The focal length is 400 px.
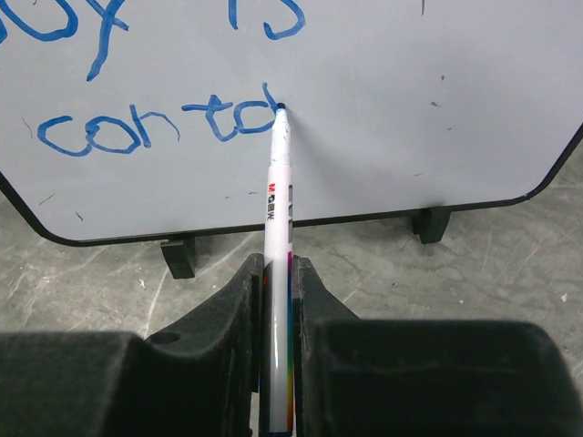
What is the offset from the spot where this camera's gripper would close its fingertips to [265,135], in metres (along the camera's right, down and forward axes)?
(-0.008, -0.057, 0.033)

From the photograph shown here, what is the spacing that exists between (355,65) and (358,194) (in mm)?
80

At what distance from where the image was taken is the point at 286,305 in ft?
0.33

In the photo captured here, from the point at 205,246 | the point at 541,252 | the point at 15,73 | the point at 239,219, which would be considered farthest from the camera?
the point at 541,252

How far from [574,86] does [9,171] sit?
0.871 ft

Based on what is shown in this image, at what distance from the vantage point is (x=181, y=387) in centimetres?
4.0

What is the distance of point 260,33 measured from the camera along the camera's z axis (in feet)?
0.48

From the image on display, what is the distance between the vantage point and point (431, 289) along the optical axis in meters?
0.27

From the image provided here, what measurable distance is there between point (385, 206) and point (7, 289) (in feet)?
0.79

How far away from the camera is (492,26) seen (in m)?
0.15

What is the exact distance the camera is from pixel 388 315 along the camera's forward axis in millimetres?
269

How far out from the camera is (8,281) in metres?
0.25

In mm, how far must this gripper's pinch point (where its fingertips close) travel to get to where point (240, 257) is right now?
116

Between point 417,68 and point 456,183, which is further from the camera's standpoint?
point 456,183

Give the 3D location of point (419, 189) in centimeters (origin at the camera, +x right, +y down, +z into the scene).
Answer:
(7.3, -1.6, 22.4)

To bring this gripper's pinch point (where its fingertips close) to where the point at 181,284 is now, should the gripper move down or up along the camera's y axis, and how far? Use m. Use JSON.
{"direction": "down", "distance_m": 0.025}

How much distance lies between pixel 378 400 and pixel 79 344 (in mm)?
26

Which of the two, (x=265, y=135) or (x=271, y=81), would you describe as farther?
(x=265, y=135)

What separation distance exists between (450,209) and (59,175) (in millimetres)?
215

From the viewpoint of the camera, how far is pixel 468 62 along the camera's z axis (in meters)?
0.16

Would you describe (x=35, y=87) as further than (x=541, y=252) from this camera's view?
No

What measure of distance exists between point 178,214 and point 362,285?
0.13 metres

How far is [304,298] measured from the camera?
0.10 meters

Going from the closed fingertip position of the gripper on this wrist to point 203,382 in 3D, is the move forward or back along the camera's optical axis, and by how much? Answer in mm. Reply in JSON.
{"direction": "back", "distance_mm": 102}

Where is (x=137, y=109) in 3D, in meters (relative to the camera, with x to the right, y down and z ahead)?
(-0.065, -0.046, 0.166)

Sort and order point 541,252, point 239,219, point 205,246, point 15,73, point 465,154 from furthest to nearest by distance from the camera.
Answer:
point 541,252, point 205,246, point 239,219, point 465,154, point 15,73

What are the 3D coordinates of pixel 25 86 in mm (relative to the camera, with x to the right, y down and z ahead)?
(-103, -51, 152)
